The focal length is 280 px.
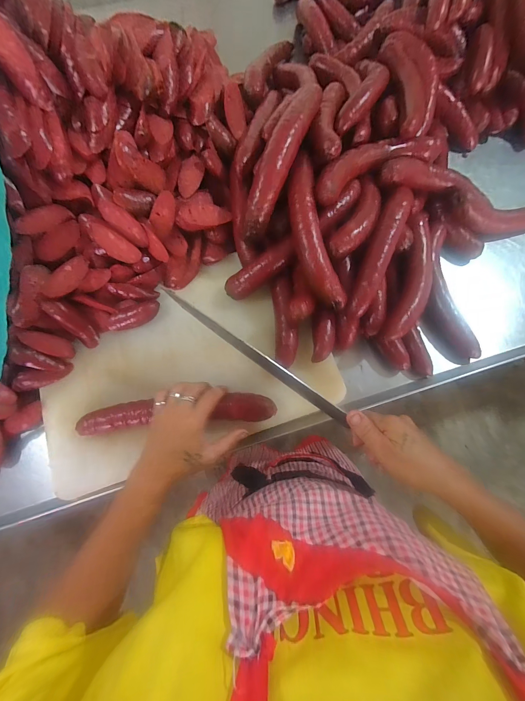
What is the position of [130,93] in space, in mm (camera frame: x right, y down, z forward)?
(-185, -360, 397)

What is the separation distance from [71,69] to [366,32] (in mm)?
563

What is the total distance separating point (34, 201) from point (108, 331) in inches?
7.66

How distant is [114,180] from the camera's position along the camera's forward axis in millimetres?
403

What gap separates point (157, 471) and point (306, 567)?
0.623 feet

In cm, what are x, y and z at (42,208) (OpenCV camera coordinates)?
(-30.6, -19.7, 39.3)

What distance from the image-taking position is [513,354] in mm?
447

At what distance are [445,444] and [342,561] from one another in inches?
51.38

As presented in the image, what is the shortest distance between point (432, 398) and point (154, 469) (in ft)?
4.267

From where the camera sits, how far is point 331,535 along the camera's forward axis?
0.239m

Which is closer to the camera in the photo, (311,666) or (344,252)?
(311,666)

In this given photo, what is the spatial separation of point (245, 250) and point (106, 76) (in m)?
0.270

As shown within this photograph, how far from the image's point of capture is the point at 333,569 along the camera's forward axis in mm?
205

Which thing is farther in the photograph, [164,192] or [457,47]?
[457,47]

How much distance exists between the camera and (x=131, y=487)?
0.319m

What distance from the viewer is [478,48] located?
1.715 ft

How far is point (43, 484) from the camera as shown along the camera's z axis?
408 mm

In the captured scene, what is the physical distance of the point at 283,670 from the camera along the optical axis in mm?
163

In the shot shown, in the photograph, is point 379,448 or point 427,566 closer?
point 427,566

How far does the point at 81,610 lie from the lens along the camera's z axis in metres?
0.278

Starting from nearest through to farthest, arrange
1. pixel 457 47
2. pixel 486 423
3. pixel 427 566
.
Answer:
pixel 427 566 → pixel 457 47 → pixel 486 423

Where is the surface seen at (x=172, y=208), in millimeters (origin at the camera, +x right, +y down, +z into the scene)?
(-133, -210, 419)

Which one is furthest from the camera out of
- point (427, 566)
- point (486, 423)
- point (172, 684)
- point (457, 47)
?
point (486, 423)
